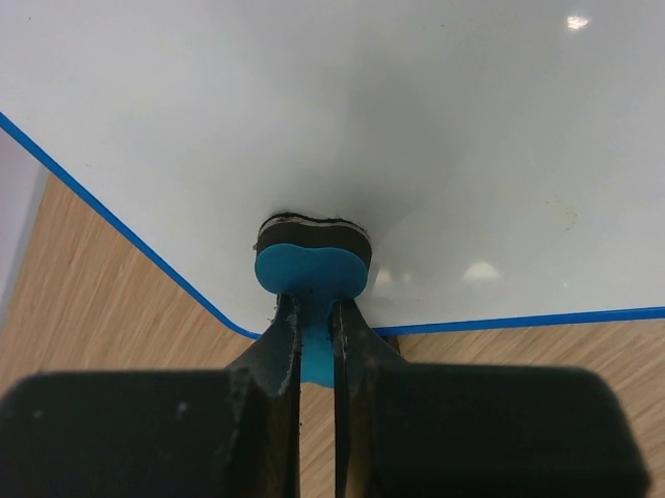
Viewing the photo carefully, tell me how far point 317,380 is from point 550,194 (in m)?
0.099

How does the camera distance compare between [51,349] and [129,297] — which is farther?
[51,349]

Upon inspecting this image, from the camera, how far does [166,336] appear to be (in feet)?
0.923

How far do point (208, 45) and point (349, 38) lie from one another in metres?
0.039

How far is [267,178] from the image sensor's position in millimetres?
138

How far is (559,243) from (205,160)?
0.121m

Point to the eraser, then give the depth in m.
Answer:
(312, 265), 0.128 m

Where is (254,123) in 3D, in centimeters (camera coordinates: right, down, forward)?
(-2.4, -3.9, 12.5)

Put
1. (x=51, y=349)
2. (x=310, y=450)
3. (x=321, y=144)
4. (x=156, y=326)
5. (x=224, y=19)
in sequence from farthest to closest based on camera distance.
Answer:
(x=51, y=349) → (x=156, y=326) → (x=310, y=450) → (x=321, y=144) → (x=224, y=19)

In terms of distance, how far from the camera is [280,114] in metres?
0.121

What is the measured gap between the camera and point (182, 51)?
114 mm

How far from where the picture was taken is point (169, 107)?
0.126 metres

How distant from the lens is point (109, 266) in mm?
297

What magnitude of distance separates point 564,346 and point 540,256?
0.176ft

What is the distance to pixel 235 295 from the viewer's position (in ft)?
0.622

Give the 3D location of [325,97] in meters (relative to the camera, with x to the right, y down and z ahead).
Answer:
(-0.002, -0.044, 0.115)

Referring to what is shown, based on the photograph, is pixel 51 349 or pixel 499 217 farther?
pixel 51 349

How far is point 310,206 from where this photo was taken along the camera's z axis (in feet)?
0.468
